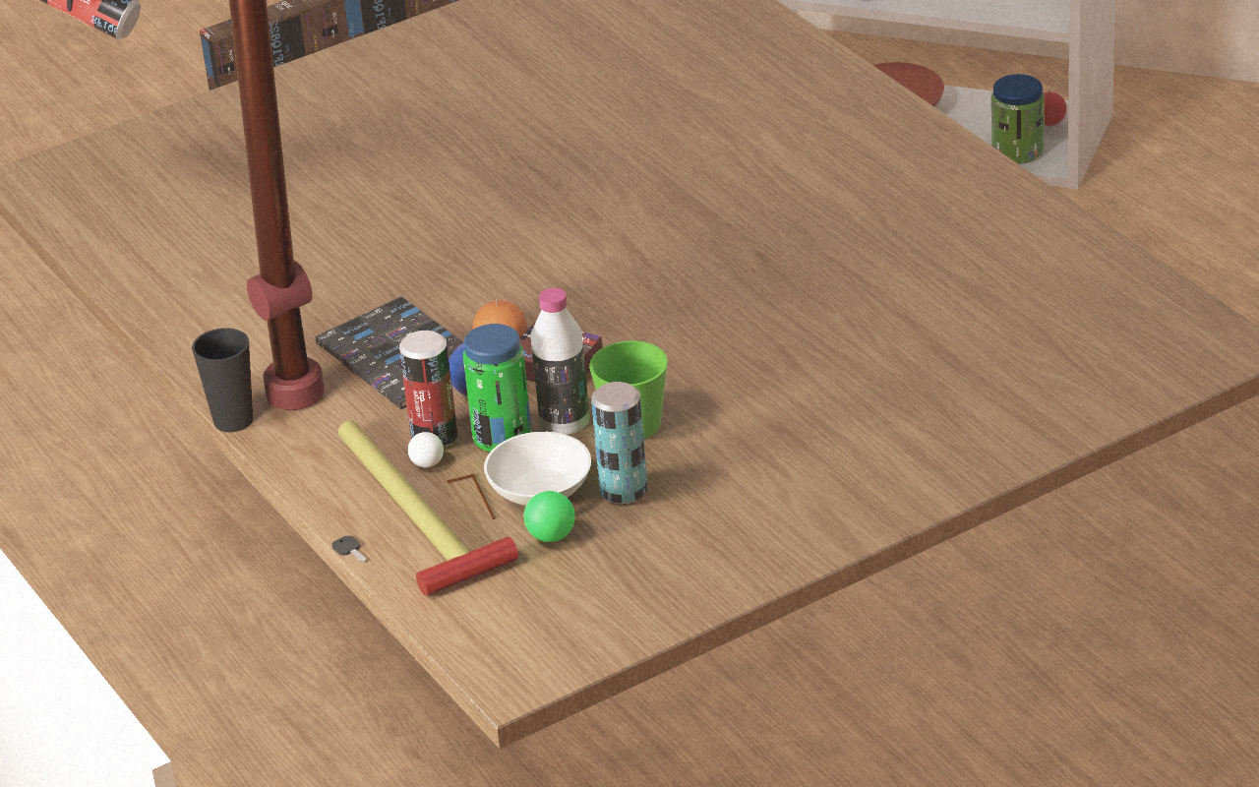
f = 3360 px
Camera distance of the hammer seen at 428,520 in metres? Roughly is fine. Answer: 3.6 m
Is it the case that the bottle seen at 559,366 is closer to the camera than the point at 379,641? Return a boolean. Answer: True
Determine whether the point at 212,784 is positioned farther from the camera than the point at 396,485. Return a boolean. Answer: True
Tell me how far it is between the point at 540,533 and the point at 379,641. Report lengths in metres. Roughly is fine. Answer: 1.2 m
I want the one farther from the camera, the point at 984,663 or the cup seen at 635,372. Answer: The point at 984,663
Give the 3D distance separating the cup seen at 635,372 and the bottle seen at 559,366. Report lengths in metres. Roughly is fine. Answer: 0.1 m
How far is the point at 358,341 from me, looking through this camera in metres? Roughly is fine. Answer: 4.0 m
